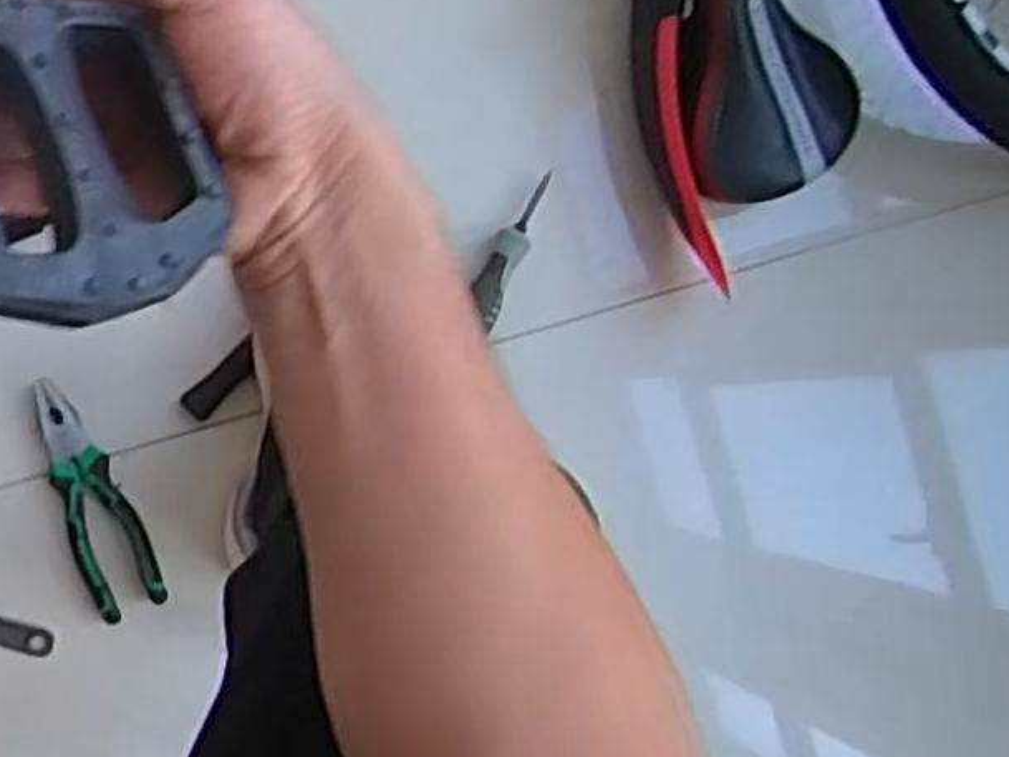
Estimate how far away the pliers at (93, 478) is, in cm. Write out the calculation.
Opposite edges: (57, 387), (147, 595)
True size parallel to the image plane ≈ 17.5 cm
Apparent size = √((147 - 57)² + (595 - 387)²) = 227 px
Focal length ≈ 1190 px
Distance from the camera = focal length · true size / apparent size = 1190 · 17.5 / 227 = 91.7 cm
